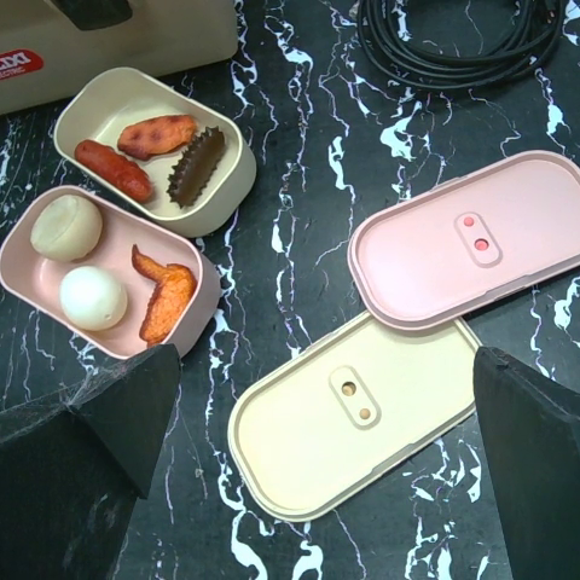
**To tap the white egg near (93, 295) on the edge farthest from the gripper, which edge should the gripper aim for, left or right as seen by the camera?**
Left.

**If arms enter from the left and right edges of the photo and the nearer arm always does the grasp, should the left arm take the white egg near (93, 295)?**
Yes.

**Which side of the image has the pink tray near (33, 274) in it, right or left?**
Left.

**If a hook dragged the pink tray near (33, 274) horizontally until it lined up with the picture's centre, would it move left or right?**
Right.

